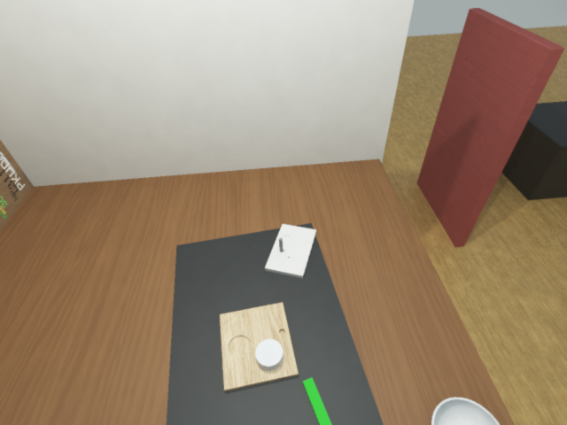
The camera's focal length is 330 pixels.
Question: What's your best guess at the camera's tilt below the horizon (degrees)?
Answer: 43 deg

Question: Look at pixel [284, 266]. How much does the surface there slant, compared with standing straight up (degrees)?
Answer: 90 deg

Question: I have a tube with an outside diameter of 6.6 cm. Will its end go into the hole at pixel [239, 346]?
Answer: No

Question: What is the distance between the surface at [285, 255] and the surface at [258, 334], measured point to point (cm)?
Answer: 20.2 cm

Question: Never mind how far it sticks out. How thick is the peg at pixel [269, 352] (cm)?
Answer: 4.9 cm

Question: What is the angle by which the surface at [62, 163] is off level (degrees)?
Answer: 90 deg

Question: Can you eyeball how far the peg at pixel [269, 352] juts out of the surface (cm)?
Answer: 2.1 cm

